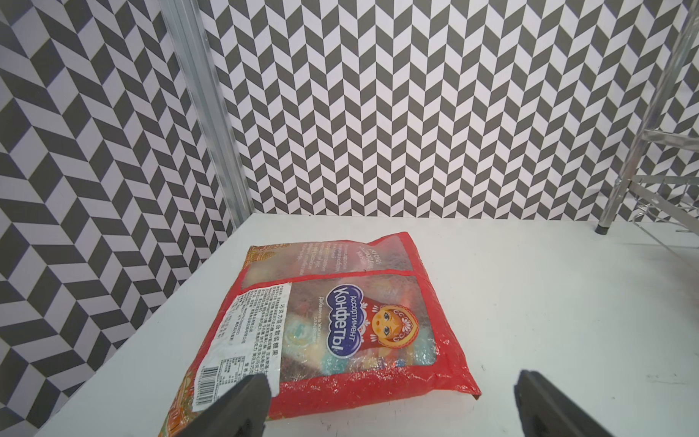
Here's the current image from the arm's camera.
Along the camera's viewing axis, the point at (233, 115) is 44.5 centimetres out.
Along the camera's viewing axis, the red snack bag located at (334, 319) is 21.7 centimetres out.
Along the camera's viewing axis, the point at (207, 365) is 19.7 centimetres out.
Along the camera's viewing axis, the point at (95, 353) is 28.2 centimetres out.
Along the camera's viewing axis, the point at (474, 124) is 40.5 centimetres out.
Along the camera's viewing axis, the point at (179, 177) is 39.9 centimetres out.
